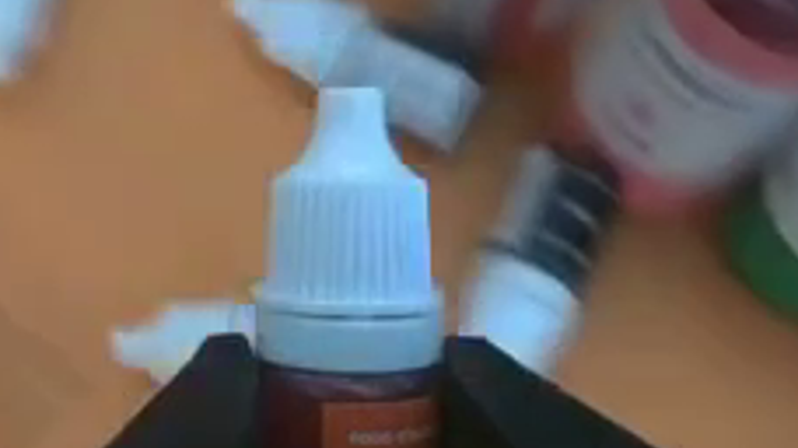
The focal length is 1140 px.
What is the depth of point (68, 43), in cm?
22.2
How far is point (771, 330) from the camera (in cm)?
20.7
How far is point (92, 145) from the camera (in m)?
0.215
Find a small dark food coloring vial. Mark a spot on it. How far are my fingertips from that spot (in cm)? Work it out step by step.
Where the fingertips would meet: at (348, 378), depth ≈ 10.9 cm
Small dark food coloring vial: at (348, 295), depth ≈ 9.7 cm
Forward = object depth - fingertip depth = 9.7 - 10.9 = -1.2 cm
Right of the fingertips ≈ -0.1 cm
Down from the fingertips ≈ -0.9 cm
Total distance = √(forward² + right² + down²) = √((-1.2)² + (-0.1)² + (-0.9)²) = 1.5 cm
